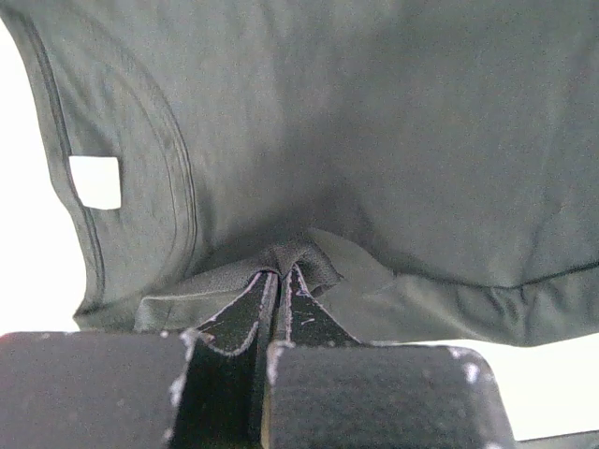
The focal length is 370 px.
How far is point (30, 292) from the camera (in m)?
0.261
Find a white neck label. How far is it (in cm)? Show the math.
Position in the image: (96, 182)
Edge pixels: (95, 156), (95, 208)
Apparent size = 208 − 156 = 52 px
Physical size ≈ 3.4 cm
Distance = focal length × physical size / apparent size = 370 × 3.4 / 52 = 24.2 cm
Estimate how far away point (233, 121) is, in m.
0.224
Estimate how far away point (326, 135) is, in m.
0.233
